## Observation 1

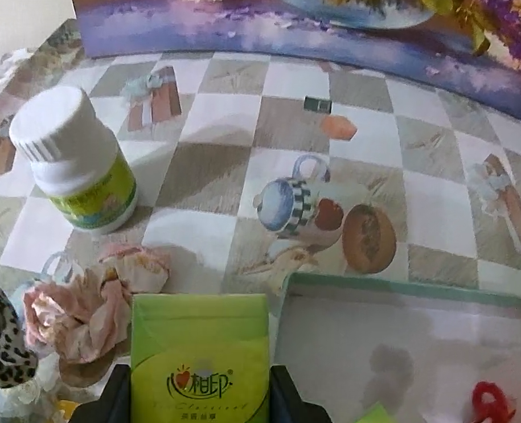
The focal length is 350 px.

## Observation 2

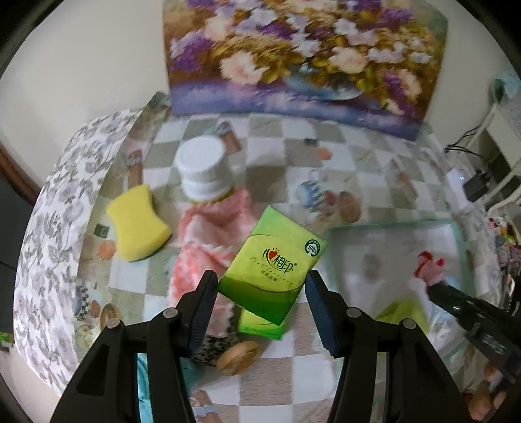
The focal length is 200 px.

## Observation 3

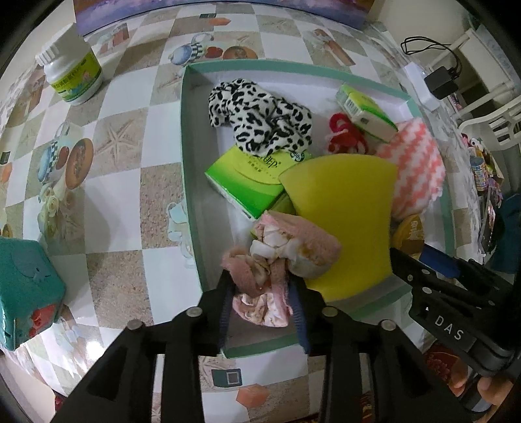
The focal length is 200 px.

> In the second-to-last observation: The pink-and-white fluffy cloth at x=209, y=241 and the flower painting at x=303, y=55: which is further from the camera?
the flower painting
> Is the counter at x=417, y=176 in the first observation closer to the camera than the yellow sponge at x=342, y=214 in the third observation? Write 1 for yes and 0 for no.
0
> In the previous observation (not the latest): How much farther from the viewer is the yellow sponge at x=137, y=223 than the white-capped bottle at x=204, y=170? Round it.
approx. 0.05 meters
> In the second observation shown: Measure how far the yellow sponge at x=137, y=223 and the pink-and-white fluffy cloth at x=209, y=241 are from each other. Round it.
approx. 0.12 meters
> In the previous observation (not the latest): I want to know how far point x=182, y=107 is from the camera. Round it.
approx. 0.34 meters
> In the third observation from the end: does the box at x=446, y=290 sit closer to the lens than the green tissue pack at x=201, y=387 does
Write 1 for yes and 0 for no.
0
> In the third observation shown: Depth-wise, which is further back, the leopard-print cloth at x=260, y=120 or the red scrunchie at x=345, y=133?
the red scrunchie
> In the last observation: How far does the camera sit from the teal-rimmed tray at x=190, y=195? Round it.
approx. 0.13 meters
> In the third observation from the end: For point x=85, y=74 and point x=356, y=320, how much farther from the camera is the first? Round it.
approx. 0.16 meters
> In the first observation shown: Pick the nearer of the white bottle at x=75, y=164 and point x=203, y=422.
point x=203, y=422
